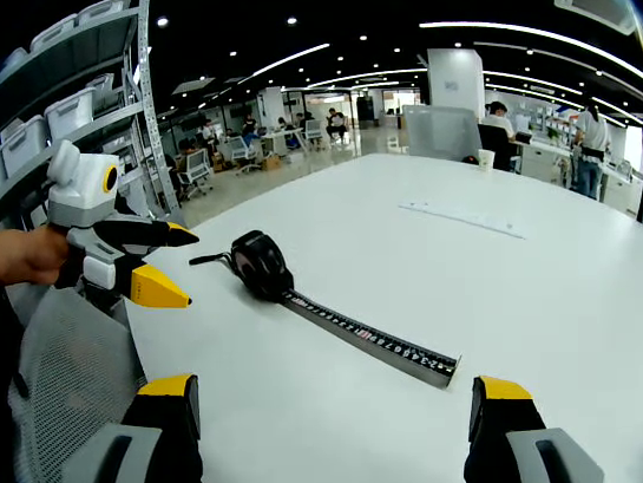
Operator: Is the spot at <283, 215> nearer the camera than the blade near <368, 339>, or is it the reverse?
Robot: The blade near <368, 339>.
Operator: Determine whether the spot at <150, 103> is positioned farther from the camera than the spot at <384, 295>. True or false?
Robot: True.
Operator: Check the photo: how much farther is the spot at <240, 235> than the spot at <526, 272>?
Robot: 24.0 cm.
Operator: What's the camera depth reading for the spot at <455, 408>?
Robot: 15.8 cm.
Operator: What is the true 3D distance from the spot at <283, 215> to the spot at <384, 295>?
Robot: 34.9 cm.
